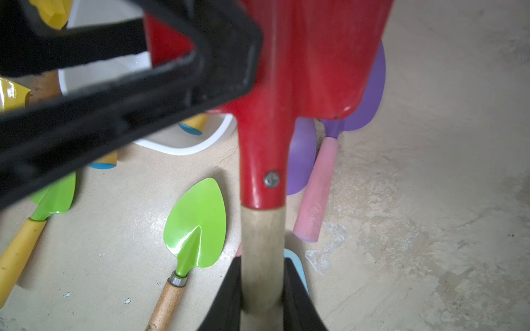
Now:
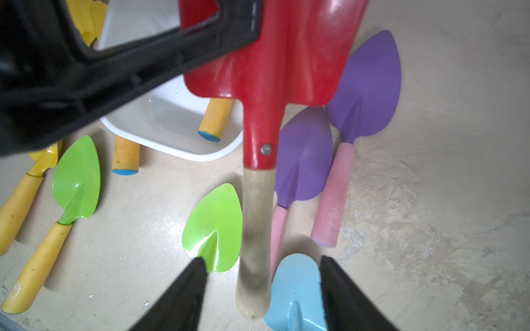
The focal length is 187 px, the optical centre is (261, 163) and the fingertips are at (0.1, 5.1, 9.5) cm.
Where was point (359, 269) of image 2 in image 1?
[341, 263]
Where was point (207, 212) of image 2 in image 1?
[190, 207]
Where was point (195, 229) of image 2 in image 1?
[177, 225]
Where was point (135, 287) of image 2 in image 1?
[115, 283]
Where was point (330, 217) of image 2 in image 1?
[312, 211]
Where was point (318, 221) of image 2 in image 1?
[301, 216]
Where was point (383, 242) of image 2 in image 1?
[365, 236]
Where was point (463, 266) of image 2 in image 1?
[439, 258]
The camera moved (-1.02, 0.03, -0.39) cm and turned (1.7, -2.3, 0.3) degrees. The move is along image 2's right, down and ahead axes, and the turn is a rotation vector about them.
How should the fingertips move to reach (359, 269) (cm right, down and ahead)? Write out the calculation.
Match in image 1: (341, 263)
Lens distortion: small
Corrected for the turn = (341, 263) rotated by (-1.7, 2.3, -0.3) degrees = (352, 272)
Parallax in x = 352 − 359 = -7 px, too small to triangulate
Depth ≈ 21.3 cm
Right of the camera ≈ 11.2 cm
Down from the camera ≈ 11.3 cm
From the fingertips = (right, down, depth) − fingertips = (11.2, 11.3, 21.3) − (0.1, 5.1, 9.5) = (11.1, 6.2, 11.8) cm
Between the fingers? no
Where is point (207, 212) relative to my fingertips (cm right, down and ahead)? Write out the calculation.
Match in image 1: (190, 207)
Lens distortion: small
Corrected for the turn = (190, 207) rotated by (-1.7, 2.3, -0.3) degrees = (198, 213)
Parallax in x = 198 − 207 = -9 px, too small to triangulate
Depth ≈ 22.5 cm
Right of the camera ≈ -6.4 cm
Down from the camera ≈ 5.4 cm
From the fingertips = (right, down, depth) − fingertips = (-6.4, 5.4, 22.5) − (0.1, 5.1, 9.5) = (-6.5, 0.3, 13.0) cm
Between the fingers? no
